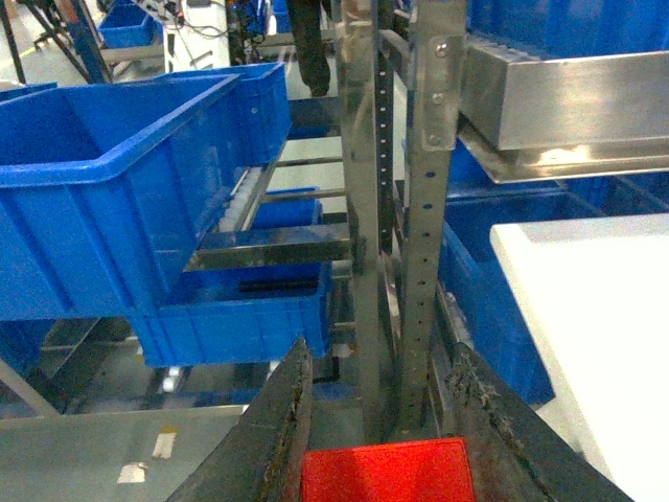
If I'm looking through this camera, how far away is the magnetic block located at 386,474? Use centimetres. 8.2
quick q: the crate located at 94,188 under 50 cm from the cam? yes
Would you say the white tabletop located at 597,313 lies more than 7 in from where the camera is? yes
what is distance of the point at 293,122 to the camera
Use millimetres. 1171
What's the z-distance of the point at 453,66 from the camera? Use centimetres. 44.9
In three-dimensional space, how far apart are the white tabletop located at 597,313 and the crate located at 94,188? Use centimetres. 45.2
